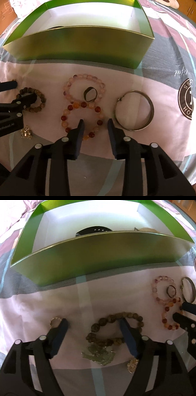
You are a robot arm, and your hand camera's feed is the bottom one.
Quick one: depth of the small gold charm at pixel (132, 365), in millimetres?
97 millimetres
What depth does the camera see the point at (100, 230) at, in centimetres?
13.2 centimetres
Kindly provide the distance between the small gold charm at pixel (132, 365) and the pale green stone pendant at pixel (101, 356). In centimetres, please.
4.6 centimetres
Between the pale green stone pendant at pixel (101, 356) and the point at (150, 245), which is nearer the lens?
the point at (150, 245)
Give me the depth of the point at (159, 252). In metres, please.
0.101 metres
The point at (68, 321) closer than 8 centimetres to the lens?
no
